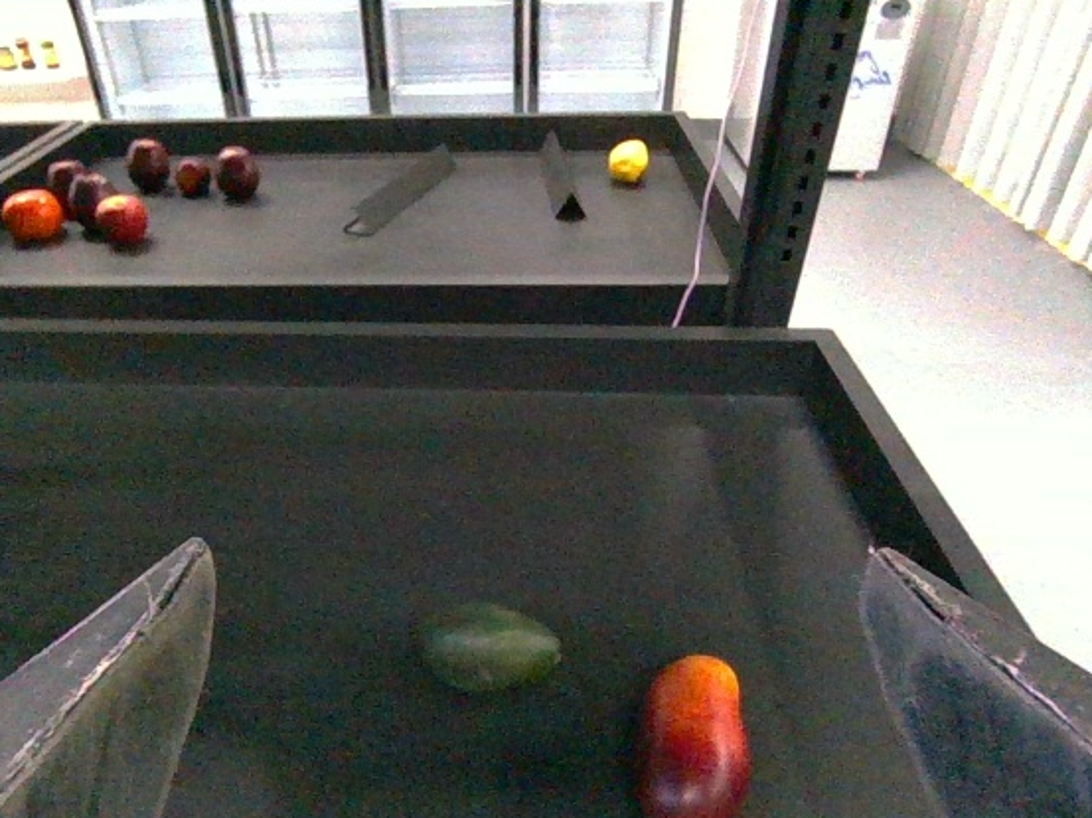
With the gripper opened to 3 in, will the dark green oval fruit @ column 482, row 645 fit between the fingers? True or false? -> True
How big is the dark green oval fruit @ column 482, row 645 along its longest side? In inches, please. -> 3.5 in end to end.
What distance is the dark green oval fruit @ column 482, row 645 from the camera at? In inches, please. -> Maybe 20.7 in.
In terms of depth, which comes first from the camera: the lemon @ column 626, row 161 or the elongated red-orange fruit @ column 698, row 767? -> Closer: the elongated red-orange fruit
